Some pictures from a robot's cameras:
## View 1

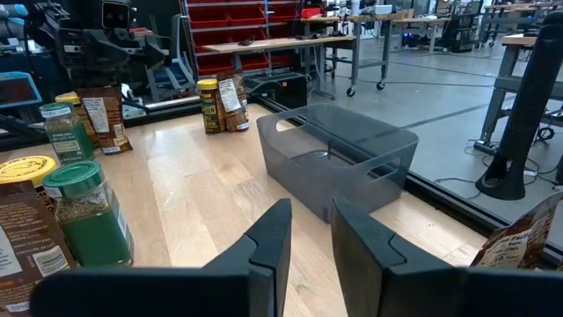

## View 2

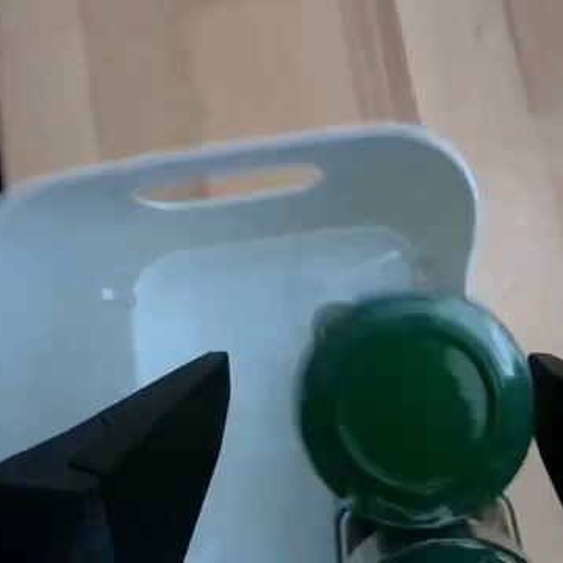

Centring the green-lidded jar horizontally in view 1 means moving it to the right.
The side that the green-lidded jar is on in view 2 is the right.
